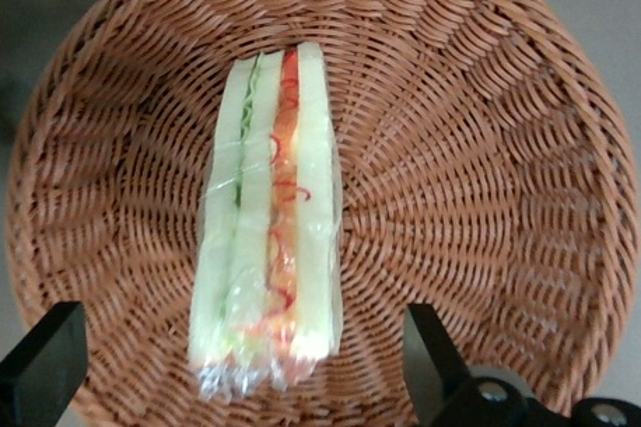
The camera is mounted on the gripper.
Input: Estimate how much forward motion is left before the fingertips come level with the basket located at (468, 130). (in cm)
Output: 12.1 centimeters
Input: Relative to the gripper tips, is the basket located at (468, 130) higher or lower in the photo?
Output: higher
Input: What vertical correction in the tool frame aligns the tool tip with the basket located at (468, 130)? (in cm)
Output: up: 3.6 centimeters
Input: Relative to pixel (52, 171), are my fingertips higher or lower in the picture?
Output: lower
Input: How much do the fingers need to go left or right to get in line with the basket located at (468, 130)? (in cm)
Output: right: 10.4 centimeters
